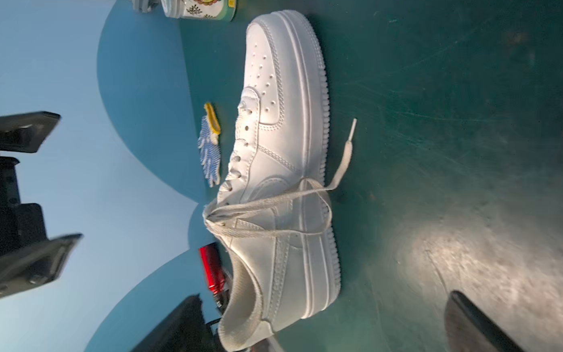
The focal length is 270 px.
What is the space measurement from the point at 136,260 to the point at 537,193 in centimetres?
89.3

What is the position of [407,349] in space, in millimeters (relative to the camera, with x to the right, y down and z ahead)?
(100, 126, 212)

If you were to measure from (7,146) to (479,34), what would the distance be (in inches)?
14.69

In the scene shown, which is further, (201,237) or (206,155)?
(201,237)

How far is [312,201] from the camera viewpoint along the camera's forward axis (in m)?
0.253

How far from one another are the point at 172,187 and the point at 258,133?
67.2 centimetres

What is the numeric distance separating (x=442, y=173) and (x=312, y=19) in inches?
6.72

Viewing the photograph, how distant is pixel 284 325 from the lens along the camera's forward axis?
0.267 meters

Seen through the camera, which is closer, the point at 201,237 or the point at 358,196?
the point at 358,196

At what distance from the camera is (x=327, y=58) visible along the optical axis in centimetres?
22.9

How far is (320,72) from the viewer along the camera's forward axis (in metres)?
0.229

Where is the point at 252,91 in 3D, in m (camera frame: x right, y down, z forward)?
(-0.022, -0.066, 0.226)

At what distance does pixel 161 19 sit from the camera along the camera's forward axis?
0.767 metres

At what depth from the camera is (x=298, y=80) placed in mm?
222

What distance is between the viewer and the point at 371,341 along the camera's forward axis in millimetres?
252

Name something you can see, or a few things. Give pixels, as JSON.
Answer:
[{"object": "flat white laces", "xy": [280, 205]}]

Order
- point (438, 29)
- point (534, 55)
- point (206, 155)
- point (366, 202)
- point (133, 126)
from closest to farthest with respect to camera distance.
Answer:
point (534, 55), point (438, 29), point (366, 202), point (206, 155), point (133, 126)

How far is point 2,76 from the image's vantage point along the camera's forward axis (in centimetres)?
67.0
